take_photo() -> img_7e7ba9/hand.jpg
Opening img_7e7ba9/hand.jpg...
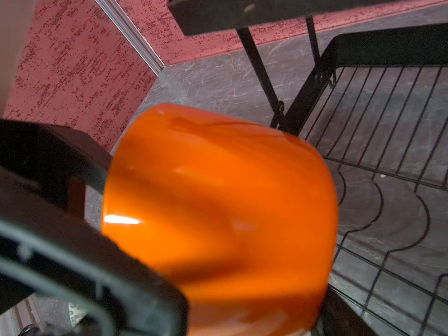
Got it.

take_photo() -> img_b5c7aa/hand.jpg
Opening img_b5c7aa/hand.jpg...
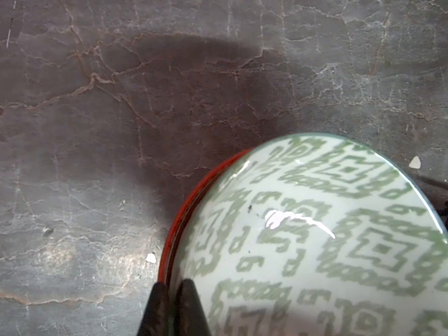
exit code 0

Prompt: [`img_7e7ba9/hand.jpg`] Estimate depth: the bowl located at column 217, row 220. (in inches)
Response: 2.6

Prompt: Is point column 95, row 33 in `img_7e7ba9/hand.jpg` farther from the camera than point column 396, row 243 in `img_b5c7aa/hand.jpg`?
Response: Yep

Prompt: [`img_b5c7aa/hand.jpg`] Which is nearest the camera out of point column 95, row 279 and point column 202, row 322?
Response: point column 202, row 322

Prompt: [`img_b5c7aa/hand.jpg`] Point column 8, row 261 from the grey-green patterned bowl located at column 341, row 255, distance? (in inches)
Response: 7.2

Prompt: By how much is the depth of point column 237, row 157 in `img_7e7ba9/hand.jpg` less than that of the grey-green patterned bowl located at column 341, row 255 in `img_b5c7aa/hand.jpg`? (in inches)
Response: 3.2

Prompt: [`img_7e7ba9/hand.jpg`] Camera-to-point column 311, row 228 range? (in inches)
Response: 2.8

